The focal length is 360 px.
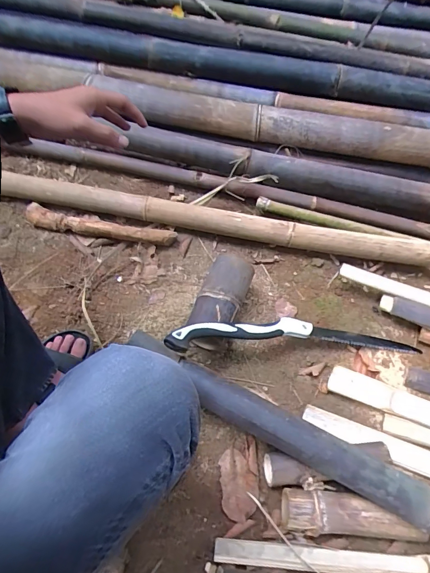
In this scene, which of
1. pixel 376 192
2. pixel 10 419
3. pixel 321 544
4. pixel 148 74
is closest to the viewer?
pixel 10 419

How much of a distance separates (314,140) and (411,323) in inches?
21.00

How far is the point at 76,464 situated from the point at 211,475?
49.1cm

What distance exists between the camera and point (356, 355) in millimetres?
831

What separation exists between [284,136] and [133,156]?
17.20 inches

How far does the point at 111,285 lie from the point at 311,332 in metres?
0.48

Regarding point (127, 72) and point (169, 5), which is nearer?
point (127, 72)

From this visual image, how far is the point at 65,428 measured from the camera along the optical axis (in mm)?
291

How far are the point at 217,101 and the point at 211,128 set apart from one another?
2.79 inches

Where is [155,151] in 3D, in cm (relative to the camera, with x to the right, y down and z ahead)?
(-17.1, -38.9, 104.1)

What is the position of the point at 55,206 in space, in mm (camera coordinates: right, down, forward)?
(-432, -217, 979)

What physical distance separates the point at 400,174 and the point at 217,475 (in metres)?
0.90

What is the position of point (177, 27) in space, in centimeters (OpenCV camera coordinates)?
(-12.0, -83.7, 116.7)

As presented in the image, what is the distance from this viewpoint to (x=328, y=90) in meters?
1.07

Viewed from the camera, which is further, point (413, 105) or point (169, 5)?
point (169, 5)

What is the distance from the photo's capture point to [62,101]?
1.368 ft

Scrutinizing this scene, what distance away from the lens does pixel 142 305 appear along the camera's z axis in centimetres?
85.4

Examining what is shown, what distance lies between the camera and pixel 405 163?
3.203ft

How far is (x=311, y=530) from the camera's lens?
24.89 inches

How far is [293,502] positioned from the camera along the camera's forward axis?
0.65 metres

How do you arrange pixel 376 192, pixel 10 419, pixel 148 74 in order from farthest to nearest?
pixel 148 74 > pixel 376 192 > pixel 10 419

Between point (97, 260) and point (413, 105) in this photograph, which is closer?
point (97, 260)

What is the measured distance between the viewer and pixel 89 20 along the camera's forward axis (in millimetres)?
1151
